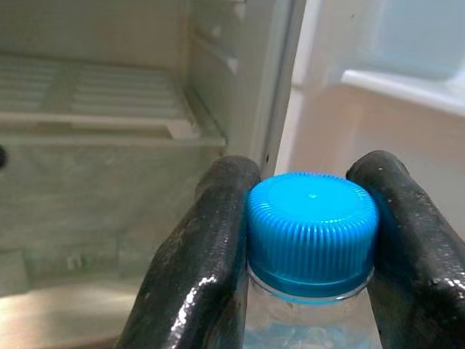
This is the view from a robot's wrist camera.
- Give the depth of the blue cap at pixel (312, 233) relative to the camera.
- About 6.6 centimetres.
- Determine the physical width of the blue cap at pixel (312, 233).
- About 2.5 centimetres.
